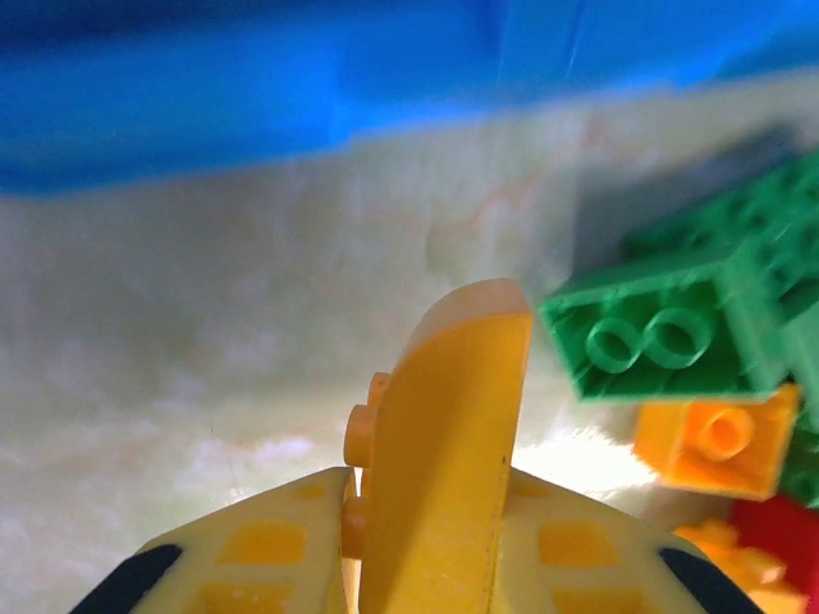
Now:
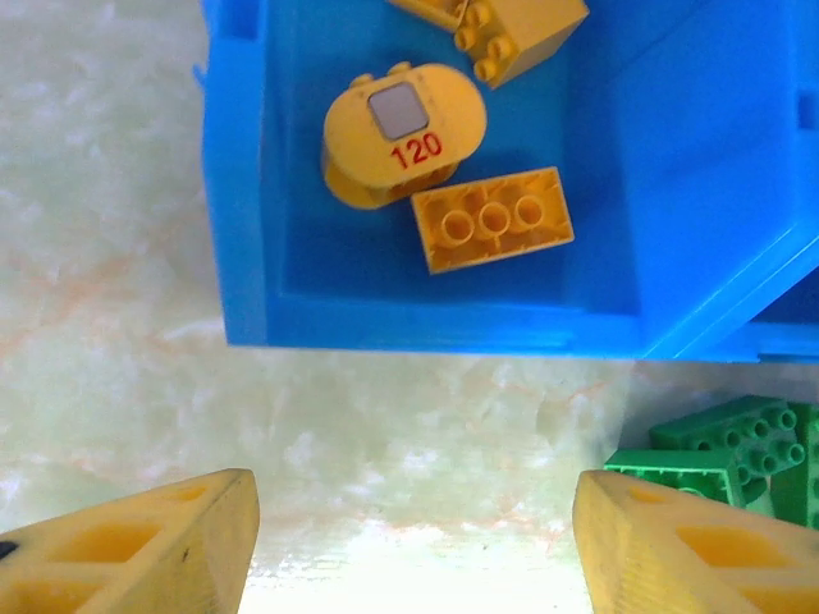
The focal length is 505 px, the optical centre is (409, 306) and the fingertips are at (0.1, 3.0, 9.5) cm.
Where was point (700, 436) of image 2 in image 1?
[699, 225]
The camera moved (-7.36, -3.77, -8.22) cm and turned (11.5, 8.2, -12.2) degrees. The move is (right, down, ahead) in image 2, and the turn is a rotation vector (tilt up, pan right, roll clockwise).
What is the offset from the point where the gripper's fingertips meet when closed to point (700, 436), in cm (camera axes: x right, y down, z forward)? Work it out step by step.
In image 1: (699, 225)
Lens distortion: small
Corrected for the turn = (699, 225) rotated by (-11.5, -8.2, 12.2) degrees = (609, 380)
Shift in x = 609 − 700 = -91 px
Pixels from centre = 609 − 409 = 200 px
Depth = (focal length × move right − pixels from centre × move ahead) ÷ shift = (505 × (-7.36) − 200 × (-8.22)) ÷ (-91) = (-3716.8 − (-1644)) ÷ (-91) = -2072.8 ÷ (-91) = 22.8 cm
Right of the camera ≈ 13.3 cm
Down from the camera ≈ 5.9 cm
Offset = (right, down, depth) − fingertips = (13.3, 5.9, 22.8) − (0.1, 3.0, 9.5) = (13.2, 2.9, 13.3) cm
Between the fingers? no
